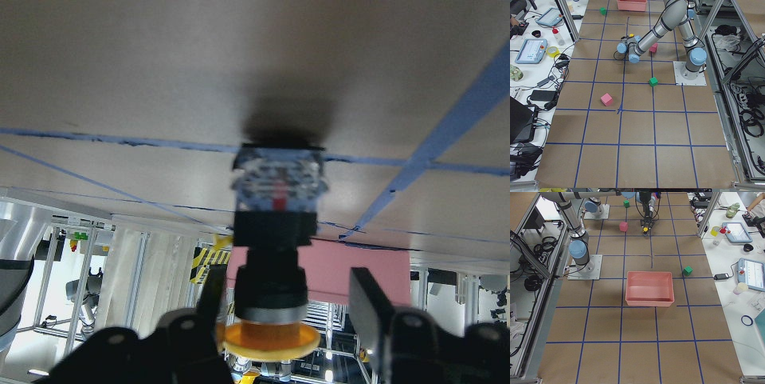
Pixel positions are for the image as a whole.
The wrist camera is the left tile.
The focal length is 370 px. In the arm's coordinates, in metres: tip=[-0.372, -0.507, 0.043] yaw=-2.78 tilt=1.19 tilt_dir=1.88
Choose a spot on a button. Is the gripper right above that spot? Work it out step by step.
Button: pixel (275, 239)
Spot straight below the gripper: (303, 156)
Offset right in the picture ≈ -0.008 m
Offset up in the picture ≈ 0.016 m, after correcting for the viewing angle (in raw pixels, the point is below the landing spot)
Picture right, in the arm's axes = (cos(yaw), sin(yaw)) = (cos(-2.78), sin(-2.78)) = (-0.935, -0.354)
Picture up, in the arm's axes = (-sin(yaw), cos(yaw)) = (0.354, -0.935)
Move = offset right × picture right + offset up × picture up = -0.008 × (-0.935, -0.354) + 0.016 × (0.354, -0.935) = (0.013, -0.012) m
New position = tip + move = (-0.372, -0.507) + (0.013, -0.012) = (-0.359, -0.519) m
Length of the move = √(0.013² + (-0.012)²) = 0.018 m
Lined up (within 0.02 m)? 0.018 < 0.02, so yes
